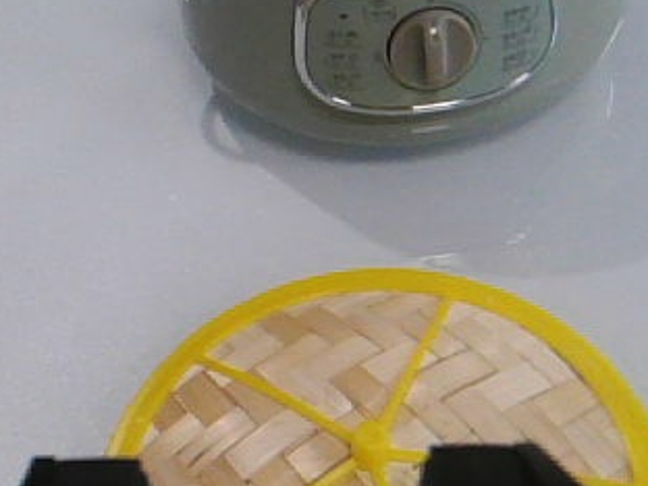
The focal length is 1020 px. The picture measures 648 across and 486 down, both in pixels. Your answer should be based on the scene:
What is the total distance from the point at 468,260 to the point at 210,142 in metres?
0.165

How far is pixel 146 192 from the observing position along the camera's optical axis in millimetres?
548

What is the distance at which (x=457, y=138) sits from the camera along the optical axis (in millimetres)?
533

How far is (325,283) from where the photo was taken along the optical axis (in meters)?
0.472

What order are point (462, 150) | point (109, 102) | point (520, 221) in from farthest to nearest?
point (109, 102) → point (462, 150) → point (520, 221)

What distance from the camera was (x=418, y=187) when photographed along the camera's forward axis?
21.11 inches

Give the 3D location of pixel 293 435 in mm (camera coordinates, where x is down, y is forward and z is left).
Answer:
(75, 398, 12)

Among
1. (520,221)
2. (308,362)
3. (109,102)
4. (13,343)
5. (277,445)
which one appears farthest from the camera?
(109,102)

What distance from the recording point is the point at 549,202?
0.523 metres

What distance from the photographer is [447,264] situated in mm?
500

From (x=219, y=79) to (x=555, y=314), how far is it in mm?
215

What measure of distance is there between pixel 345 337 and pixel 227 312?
0.061 meters

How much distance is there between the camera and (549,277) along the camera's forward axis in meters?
0.490

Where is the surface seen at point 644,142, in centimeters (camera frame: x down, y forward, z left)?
(-5.2, 54.6, -16.6)

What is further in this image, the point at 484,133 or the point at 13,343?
the point at 484,133

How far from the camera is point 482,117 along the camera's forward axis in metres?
0.515

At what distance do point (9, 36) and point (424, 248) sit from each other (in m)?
0.325

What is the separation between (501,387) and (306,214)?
15.8cm

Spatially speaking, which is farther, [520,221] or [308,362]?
[520,221]

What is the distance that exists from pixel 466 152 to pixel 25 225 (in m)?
0.238

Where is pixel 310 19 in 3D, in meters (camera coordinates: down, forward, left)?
(-0.102, 0.469, 0.006)

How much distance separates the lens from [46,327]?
19.27 inches
